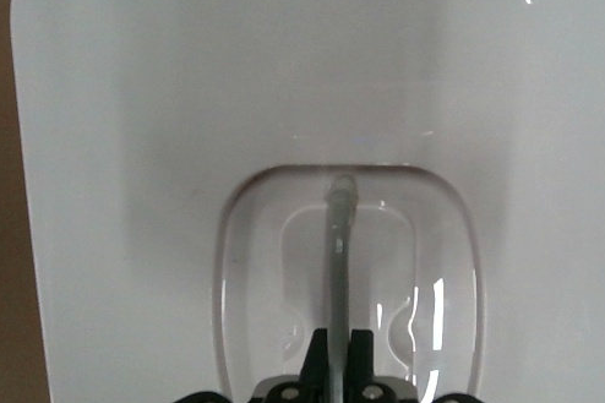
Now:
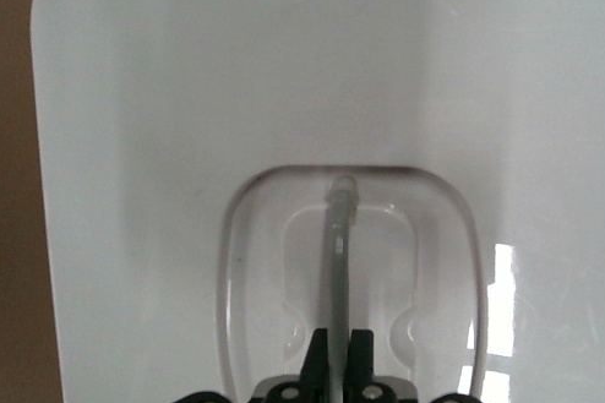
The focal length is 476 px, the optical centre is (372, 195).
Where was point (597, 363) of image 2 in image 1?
[558, 358]
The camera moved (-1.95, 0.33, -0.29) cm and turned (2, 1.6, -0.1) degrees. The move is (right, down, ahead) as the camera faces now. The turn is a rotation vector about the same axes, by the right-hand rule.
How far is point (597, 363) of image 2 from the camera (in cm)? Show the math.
Match in image 1: (558, 358)
Lens distortion: small
With the camera's turn undone = (558, 358) rotated by (-2, -1.6, 0.1) degrees = (545, 375)
Shift in x = 545 - 597 = -52 px
Pixels from centre = 545 - 372 = 173 px
Depth = (focal length * move right - pixels from centre * move ahead) / shift = (476 * (-1.95) - 173 * (-0.29)) / (-52) = (-928.2 - (-50.17)) / (-52) = -878.03 / (-52) = 16.9 cm
